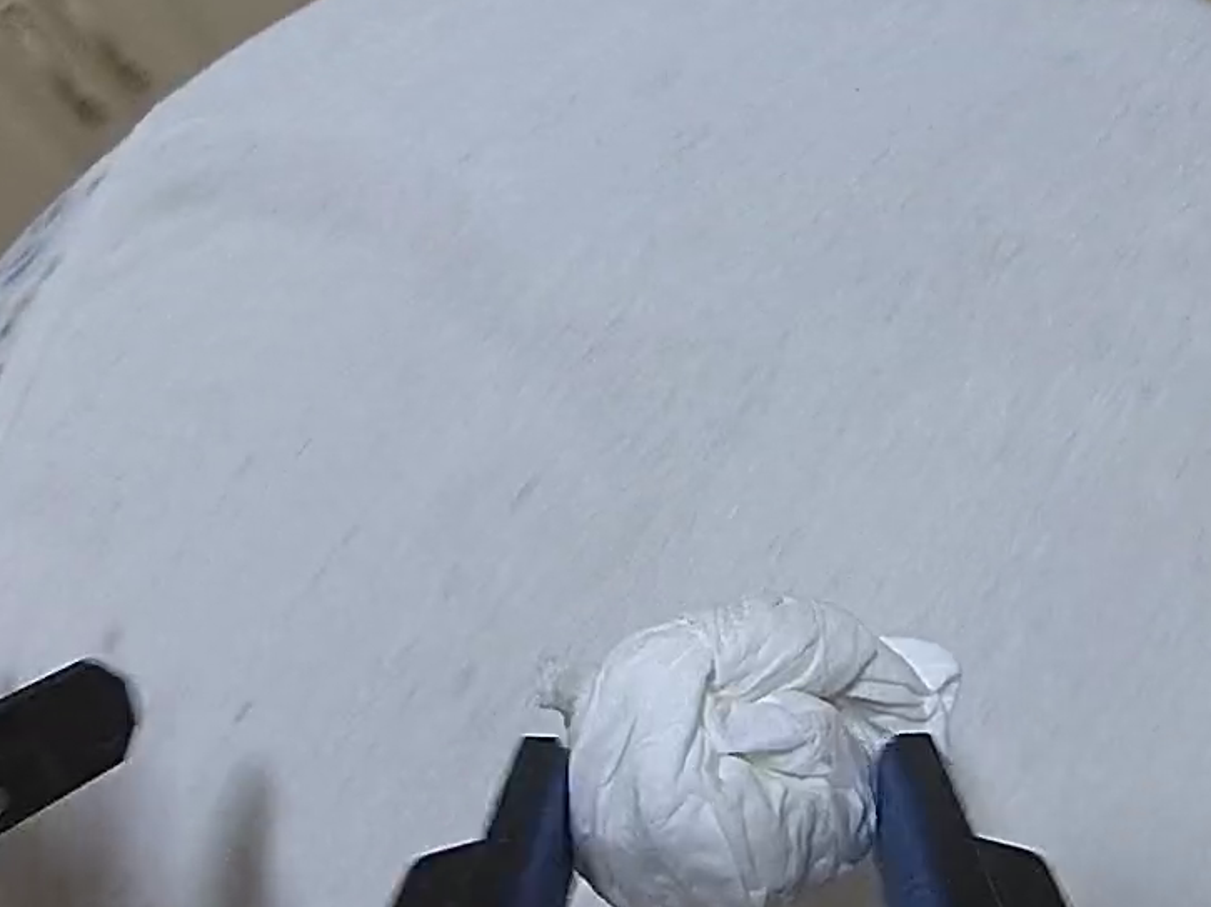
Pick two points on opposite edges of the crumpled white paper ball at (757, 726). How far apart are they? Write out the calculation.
Real size ≈ 3.7 cm
Edge pixels: (727, 606), (799, 894)
Apparent size = √((799 − 727)² + (894 − 606)²) = 297 px
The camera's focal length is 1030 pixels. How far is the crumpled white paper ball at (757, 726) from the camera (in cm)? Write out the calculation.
Distance from the camera = focal length × real size / apparent size = 1030 × 3.7 / 297 = 12.8 cm
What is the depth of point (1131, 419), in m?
0.181
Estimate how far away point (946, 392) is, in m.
0.193
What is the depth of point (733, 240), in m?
0.222
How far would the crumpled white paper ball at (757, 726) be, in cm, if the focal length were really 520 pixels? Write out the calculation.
Distance from the camera = focal length × real size / apparent size = 520 × 3.7 / 297 = 6.5 cm
